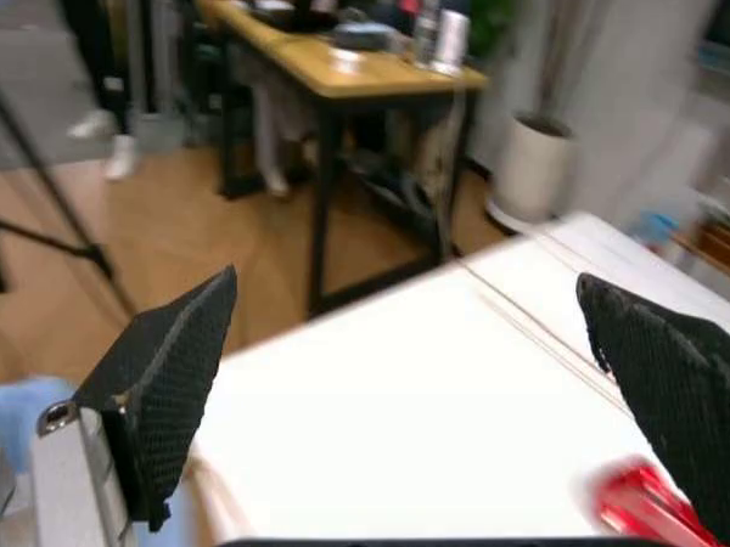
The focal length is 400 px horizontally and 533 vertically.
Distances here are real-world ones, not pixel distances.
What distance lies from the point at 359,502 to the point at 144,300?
1.48 metres

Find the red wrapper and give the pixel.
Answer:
(647, 507)

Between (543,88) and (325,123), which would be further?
(543,88)

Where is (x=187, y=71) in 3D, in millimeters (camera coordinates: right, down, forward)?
(-925, -792, 2041)

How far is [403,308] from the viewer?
49.5cm

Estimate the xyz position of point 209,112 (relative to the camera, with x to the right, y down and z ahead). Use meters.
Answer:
(-0.820, -0.637, 2.069)

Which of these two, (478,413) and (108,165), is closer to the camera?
(478,413)

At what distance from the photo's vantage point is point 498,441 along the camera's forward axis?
0.38 m

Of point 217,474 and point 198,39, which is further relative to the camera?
point 198,39

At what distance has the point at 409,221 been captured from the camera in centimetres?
208.6

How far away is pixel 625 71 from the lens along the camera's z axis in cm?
205.6

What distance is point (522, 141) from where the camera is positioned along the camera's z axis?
2.10m

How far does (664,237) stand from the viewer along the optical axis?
1.80m

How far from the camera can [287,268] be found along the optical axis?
182.7 cm

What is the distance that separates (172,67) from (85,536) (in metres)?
2.89

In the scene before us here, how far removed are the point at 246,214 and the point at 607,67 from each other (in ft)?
6.68

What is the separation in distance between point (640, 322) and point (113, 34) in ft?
9.62

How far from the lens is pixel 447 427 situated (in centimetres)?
38.4
